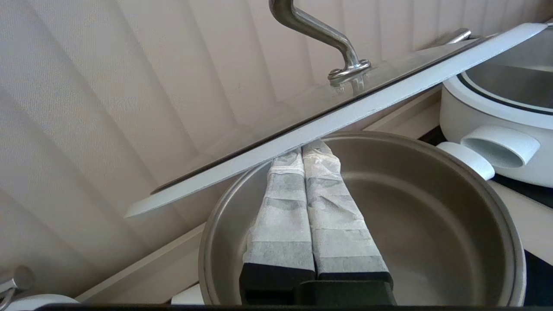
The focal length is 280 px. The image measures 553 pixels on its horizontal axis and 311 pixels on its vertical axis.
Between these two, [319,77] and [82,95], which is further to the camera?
[319,77]

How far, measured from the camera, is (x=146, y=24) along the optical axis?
30.9cm

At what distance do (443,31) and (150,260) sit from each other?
636 mm

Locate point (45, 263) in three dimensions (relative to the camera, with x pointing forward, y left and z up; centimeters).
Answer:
(39.2, 32.7, -14.7)

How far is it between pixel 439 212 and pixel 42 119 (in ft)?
1.55

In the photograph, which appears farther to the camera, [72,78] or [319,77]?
[319,77]

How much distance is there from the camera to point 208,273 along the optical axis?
28.7 centimetres

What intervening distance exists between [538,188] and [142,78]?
0.57 meters

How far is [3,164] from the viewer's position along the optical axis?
1.026 feet

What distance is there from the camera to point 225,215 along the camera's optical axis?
35.3 centimetres

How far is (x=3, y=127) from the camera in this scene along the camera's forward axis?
0.970ft

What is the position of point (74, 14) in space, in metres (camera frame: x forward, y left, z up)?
(0.278, 0.203, 0.145)

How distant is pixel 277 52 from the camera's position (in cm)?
39.2

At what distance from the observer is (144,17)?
305 millimetres

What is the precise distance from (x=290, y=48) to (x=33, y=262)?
46.3cm

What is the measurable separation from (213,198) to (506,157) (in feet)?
1.38

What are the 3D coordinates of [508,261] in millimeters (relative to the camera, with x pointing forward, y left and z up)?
(231, -191, -84)

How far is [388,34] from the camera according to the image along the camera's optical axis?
18.14 inches

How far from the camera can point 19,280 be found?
34.8 cm

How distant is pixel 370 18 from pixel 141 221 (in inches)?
18.58

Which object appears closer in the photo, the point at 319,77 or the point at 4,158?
the point at 4,158
